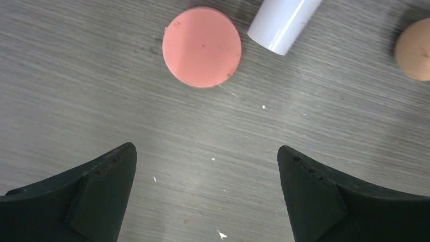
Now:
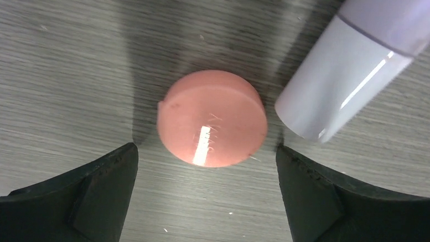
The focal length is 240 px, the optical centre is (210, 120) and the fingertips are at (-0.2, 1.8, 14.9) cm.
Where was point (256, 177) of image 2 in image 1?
[235, 116]
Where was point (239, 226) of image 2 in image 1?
[220, 176]
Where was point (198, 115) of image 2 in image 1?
[192, 33]
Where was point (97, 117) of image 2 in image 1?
[115, 45]
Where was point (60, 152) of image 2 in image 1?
[78, 79]
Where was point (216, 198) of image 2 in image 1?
[201, 139]
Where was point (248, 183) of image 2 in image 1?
[228, 122]
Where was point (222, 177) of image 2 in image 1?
[207, 114]
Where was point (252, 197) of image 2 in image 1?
[232, 139]
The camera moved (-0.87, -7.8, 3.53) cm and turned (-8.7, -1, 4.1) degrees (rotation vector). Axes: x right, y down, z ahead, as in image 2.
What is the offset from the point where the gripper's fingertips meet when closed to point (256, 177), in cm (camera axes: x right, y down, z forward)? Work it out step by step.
Same point in image 1: (235, 116)
Lens distortion: small
Corrected for the turn = (235, 116) rotated by (8.7, 1, -4.1) degrees = (238, 77)
Shift in y = 77 - 177 = -100 px
Pixels from centre = 77 - 120 = -43 px
Depth = (focal length * move down - pixels from centre * move ahead) / shift = (240 * (-7.8) - (-43) * 3.53) / (-100) = (-1872 - (-151.79)) / (-100) = -1720.21 / (-100) = 17.2 cm
Right of the camera = (x - centre x) * depth / focal length = (256 - 210) * 17.2 / 240 = 3.3 cm
Down from the camera = (y - centre y) * depth / focal length = (177 - 120) * 17.2 / 240 = 4.1 cm
Offset = (right, down, depth) - fingertips = (3.3, 4.1, 17.2) - (-0.2, 1.8, 14.9) = (3.5, 2.3, 2.3) cm
Between the fingers? no
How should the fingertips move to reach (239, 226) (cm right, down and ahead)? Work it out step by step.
Same point in image 1: (220, 176)
Lens distortion: small
Corrected for the turn = (220, 176) rotated by (8.7, 1, -4.1) degrees = (227, 138)
Shift in y = 138 - 226 = -88 px
Pixels from centre = 138 - 120 = 18 px
Depth = (focal length * move down - pixels from centre * move ahead) / shift = (240 * (-7.8) - 18 * 3.53) / (-88) = (-1872 - 63.54) / (-88) = -1935.54 / (-88) = 22.0 cm
Right of the camera = (x - centre x) * depth / focal length = (239 - 210) * 22.0 / 240 = 2.7 cm
Down from the camera = (y - centre y) * depth / focal length = (226 - 120) * 22.0 / 240 = 9.7 cm
Offset = (right, down, depth) - fingertips = (2.7, 9.7, 22.0) - (-0.2, 1.8, 14.9) = (2.9, 7.9, 7.1) cm
Between the fingers? no
